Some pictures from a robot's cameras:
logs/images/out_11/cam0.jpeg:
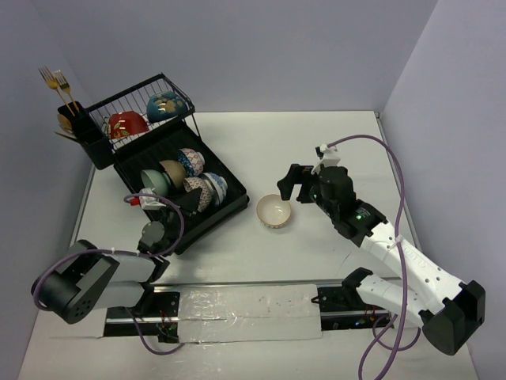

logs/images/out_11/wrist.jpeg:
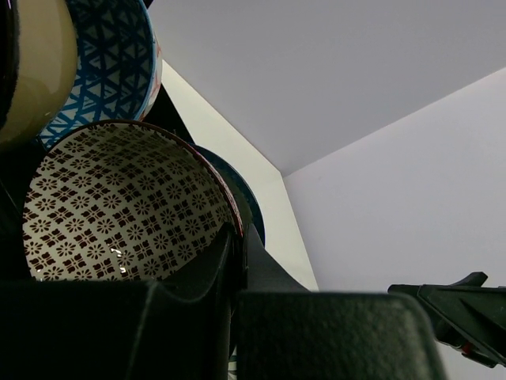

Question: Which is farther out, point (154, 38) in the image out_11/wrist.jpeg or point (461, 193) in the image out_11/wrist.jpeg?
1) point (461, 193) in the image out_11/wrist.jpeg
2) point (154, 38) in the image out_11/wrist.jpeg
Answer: 1)

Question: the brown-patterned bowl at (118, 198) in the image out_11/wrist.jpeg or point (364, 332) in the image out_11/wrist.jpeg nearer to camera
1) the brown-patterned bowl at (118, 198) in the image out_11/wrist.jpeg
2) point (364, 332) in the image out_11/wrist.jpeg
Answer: 2)

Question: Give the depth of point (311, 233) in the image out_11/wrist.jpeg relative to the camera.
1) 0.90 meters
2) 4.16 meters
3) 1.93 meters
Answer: 1)

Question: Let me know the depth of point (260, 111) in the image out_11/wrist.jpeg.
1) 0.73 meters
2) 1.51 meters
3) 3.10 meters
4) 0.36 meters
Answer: 1)

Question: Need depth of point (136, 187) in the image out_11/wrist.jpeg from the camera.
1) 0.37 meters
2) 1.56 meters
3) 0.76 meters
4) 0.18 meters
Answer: 4)

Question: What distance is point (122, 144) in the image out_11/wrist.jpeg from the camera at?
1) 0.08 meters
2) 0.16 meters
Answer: 2)

